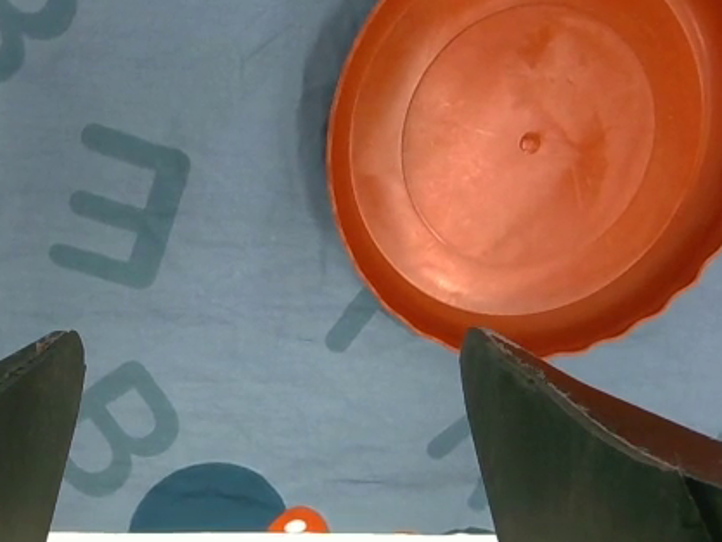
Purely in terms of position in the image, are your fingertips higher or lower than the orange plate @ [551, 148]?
Lower

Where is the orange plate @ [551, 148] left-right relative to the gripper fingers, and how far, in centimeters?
Right 11.4 centimeters

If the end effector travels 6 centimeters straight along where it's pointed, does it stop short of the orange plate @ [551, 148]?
Yes

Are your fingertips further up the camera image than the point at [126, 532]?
Yes

